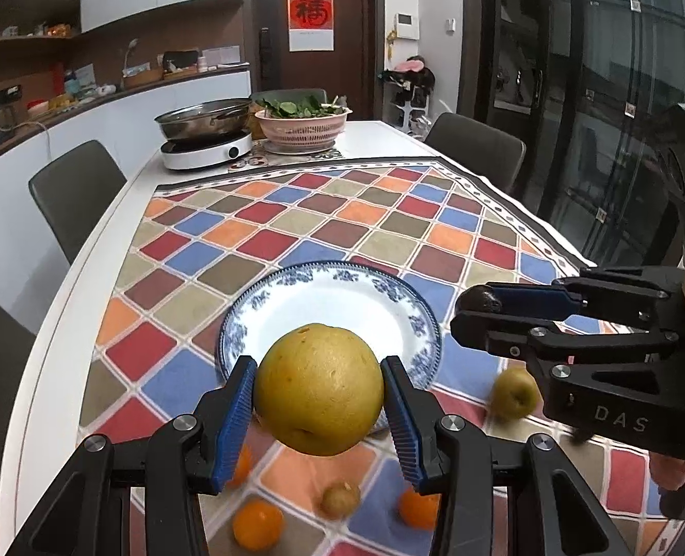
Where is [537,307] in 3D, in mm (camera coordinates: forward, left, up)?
(141, -101, -15)

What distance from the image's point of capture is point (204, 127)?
2.086 ft

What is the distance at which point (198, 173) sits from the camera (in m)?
0.68

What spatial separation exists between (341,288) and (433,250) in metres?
0.16

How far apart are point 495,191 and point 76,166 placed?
1.08 m

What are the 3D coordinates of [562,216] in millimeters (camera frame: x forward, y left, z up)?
(1291, -1105, 305)

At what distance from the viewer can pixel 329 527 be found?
173mm

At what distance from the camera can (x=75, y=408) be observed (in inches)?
8.43

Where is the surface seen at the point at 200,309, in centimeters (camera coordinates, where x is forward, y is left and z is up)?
(33.8, 16.2, -3.6)

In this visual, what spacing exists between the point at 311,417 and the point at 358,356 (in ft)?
0.09

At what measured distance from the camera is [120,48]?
1259 mm

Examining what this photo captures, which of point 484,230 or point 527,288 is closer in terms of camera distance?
point 527,288

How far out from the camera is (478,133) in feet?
2.55

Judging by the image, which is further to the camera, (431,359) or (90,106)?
(90,106)

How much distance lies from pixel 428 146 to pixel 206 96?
4.500 feet

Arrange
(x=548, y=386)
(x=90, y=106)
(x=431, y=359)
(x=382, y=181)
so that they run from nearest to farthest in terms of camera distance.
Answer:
(x=548, y=386)
(x=431, y=359)
(x=382, y=181)
(x=90, y=106)

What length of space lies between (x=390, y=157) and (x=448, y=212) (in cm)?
30.6

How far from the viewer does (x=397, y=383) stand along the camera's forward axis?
0.334ft

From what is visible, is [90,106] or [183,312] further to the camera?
[90,106]

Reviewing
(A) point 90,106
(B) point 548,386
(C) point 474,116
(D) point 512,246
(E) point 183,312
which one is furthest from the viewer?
(C) point 474,116

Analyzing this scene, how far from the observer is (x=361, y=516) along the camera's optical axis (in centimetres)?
18.1

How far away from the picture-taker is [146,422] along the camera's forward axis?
22.2cm

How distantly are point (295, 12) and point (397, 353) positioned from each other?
7.933ft
